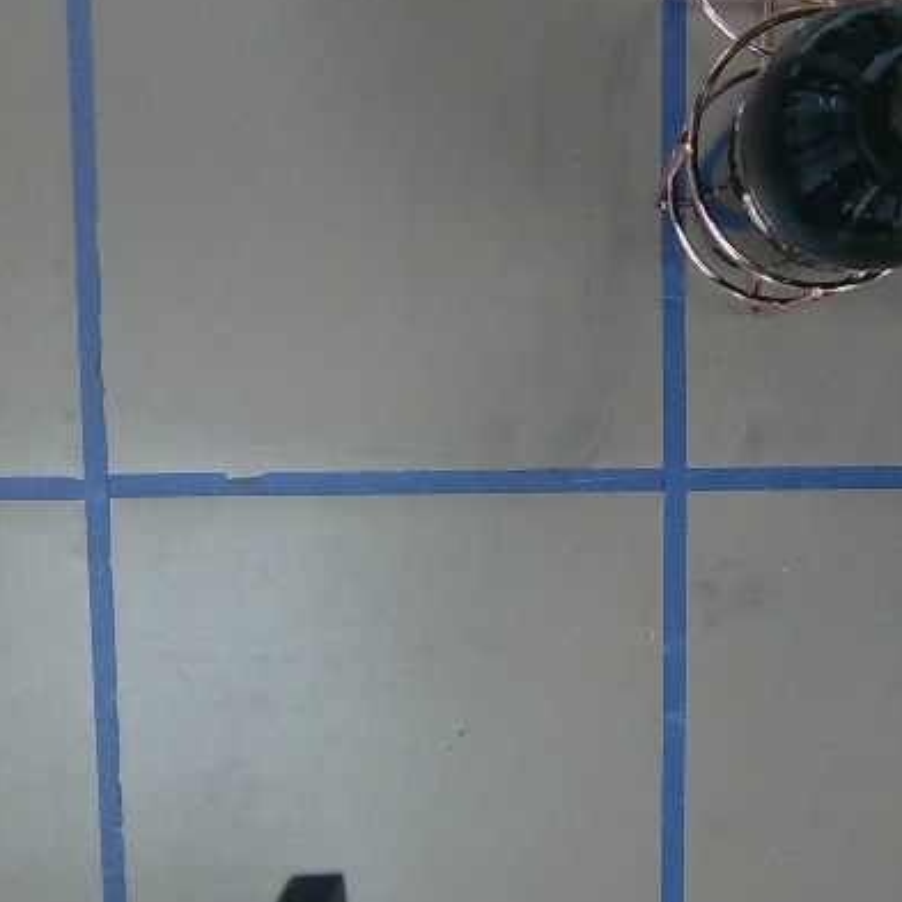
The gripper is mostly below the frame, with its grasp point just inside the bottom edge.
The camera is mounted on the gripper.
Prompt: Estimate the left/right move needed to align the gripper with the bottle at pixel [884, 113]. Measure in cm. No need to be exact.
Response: 5 centimeters to the right

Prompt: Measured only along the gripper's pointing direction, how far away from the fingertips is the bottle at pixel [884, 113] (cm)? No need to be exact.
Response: 9 centimeters

